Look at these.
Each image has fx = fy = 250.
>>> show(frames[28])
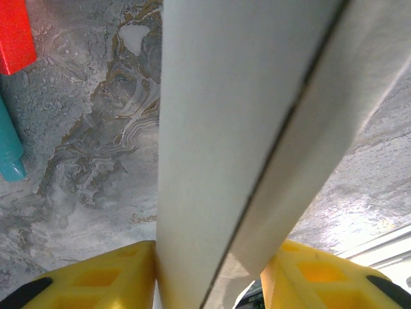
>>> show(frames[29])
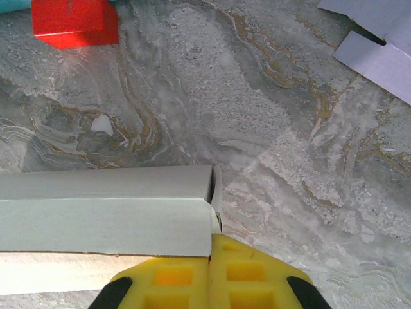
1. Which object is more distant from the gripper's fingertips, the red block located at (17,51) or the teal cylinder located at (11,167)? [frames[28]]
teal cylinder
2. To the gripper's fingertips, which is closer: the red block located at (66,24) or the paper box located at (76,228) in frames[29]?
paper box
